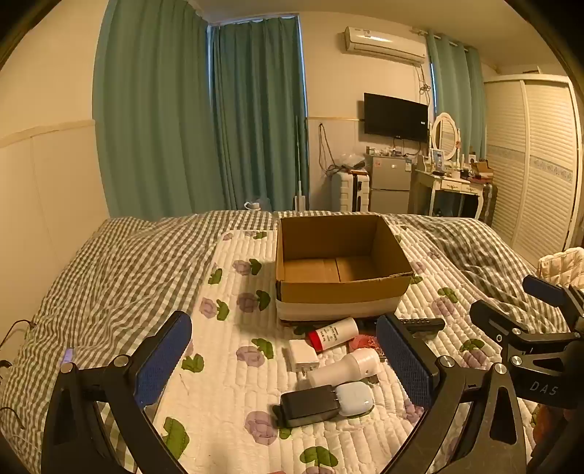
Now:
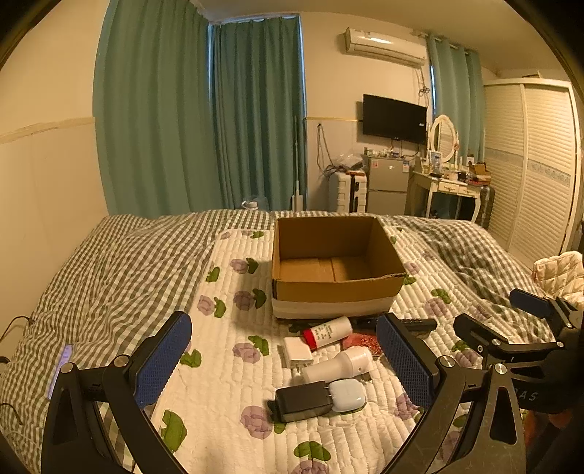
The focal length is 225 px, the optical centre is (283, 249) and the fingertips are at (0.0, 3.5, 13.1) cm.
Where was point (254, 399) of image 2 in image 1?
[259, 404]
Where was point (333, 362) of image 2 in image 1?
[339, 365]
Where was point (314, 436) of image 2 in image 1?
[320, 441]
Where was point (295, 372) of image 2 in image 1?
[301, 376]
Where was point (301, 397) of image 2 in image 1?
[307, 402]
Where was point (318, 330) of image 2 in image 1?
[323, 332]
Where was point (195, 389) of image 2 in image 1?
[197, 395]
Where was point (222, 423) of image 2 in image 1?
[225, 429]
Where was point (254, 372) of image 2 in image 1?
[258, 376]
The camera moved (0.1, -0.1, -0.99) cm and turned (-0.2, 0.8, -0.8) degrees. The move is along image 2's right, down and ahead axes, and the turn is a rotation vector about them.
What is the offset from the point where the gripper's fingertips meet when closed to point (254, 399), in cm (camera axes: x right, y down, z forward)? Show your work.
Same point in image 1: (259, 404)
Lens distortion: too large to triangulate
Estimated depth ≈ 25.0 cm
Right of the camera ≈ -3.9 cm
Down from the camera ≈ 20.0 cm
Offset = (right, down, depth) - fingertips = (-3.9, 20.0, 25.0) - (0.0, 3.5, 13.1) = (-3.9, 16.5, 11.9) cm
Between the fingers? no
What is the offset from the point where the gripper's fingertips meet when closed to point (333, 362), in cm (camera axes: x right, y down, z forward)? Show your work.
Same point in image 1: (339, 365)
Lens distortion: too large to triangulate
Estimated depth ≈ 27.8 cm
Right of the camera ≈ 6.9 cm
Down from the camera ≈ 15.6 cm
Offset = (right, down, depth) - fingertips = (6.9, 15.6, 27.8) - (0.0, 3.5, 13.1) = (6.9, 12.1, 14.7) cm
Between the fingers? no
